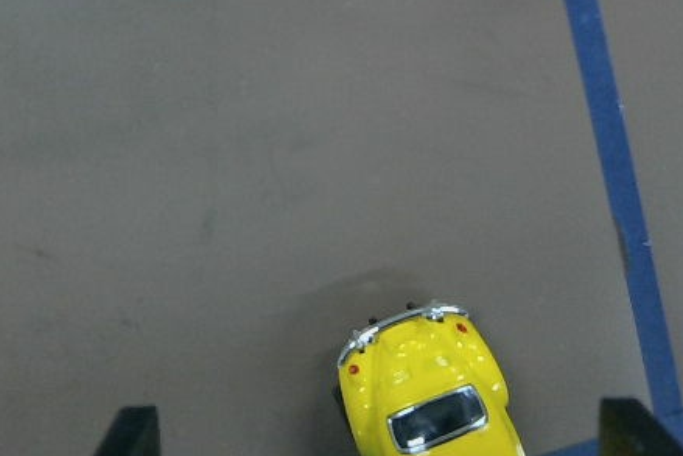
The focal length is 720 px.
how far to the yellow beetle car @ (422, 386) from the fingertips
41mm
